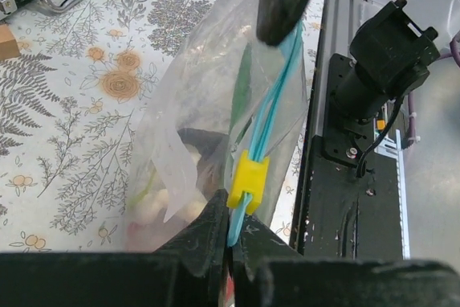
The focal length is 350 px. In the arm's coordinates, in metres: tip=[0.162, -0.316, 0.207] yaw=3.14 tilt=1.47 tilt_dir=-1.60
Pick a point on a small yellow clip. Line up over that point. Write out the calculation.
Small yellow clip: at (253, 170)
Going straight down, the gripper lands at: (175, 295)
Error right in the image ≈ -0.006 m, ignoring height (the point only appears right of the landing spot because of the viewpoint)
Error up in the image ≈ -0.019 m, ignoring height (the point only appears above the landing spot because of the viewpoint)
Image right, in the arm's axes = (cos(yaw), sin(yaw)) = (cos(3.14), sin(3.14)) = (-1.000, 0.002)
Image up, in the arm's axes = (-sin(yaw), cos(yaw)) = (-0.002, -1.000)
Move = error right × image right + error up × image up = -0.006 × (-1.000, 0.002) + (-0.019) × (-0.002, -1.000) = (0.006, 0.019) m
New position = tip + move = (0.162, -0.316) + (0.006, 0.019) = (0.168, -0.297) m
Distance to move = √(0.006² + 0.019²) = 0.01992 m
Lined up already (within 0.02 m)? 0.01992 < 0.02, so yes
